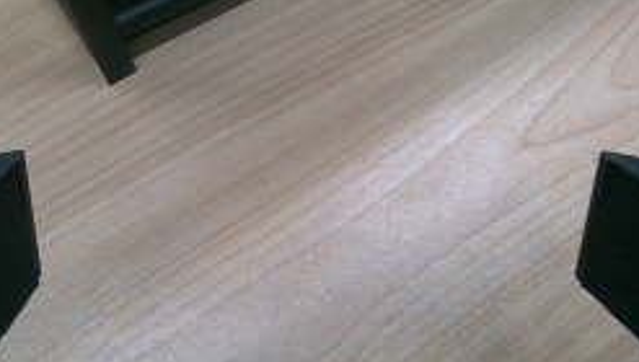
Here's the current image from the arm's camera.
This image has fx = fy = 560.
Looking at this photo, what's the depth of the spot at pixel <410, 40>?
0.222m.
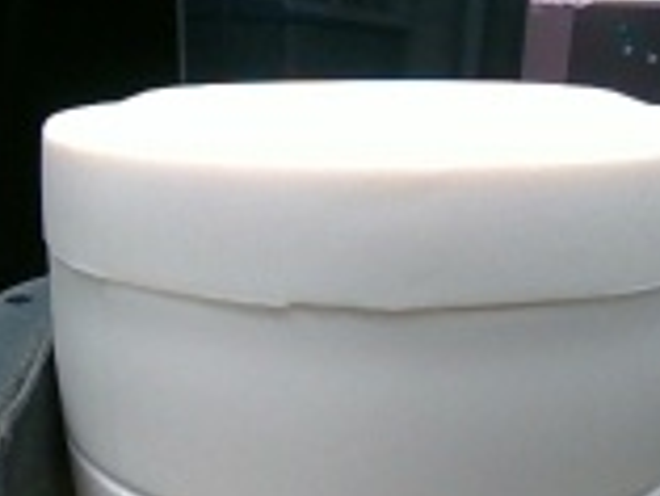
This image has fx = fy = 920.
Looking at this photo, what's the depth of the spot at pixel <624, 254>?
0.067m.
